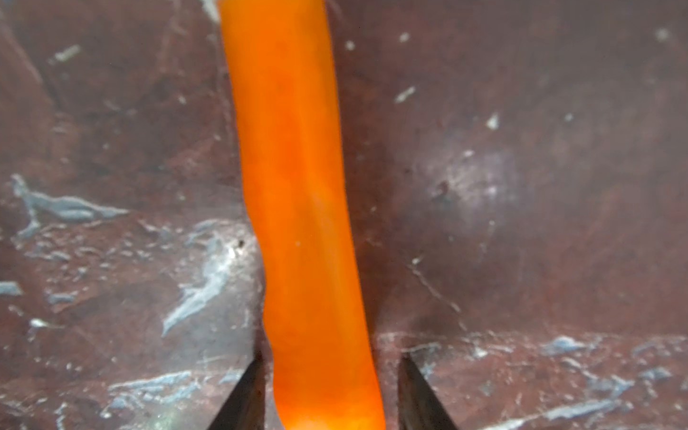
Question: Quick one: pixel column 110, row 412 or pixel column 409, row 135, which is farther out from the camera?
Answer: pixel column 110, row 412

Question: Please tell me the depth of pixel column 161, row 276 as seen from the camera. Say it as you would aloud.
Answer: eight centimetres

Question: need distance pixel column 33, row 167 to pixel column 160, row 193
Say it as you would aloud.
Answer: three centimetres

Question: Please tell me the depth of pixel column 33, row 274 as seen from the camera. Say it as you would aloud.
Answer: eight centimetres

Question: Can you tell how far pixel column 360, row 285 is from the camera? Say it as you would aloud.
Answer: eight centimetres

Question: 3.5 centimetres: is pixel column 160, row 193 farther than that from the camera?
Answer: yes

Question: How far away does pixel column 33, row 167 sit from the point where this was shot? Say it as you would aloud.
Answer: six centimetres

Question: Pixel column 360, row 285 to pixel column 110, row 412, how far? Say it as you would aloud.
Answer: ten centimetres

